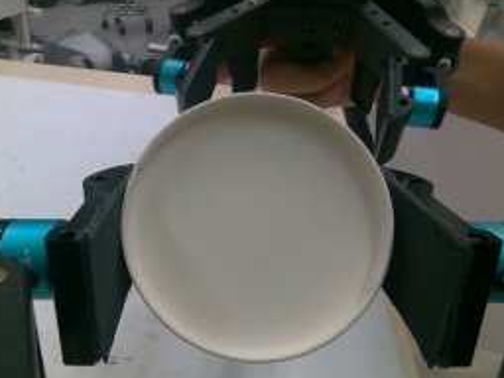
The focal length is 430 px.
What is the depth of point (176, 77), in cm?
17.6
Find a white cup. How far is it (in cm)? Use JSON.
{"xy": [258, 221], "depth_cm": 8.8}
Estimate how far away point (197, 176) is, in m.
0.087
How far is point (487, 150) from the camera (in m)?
1.840
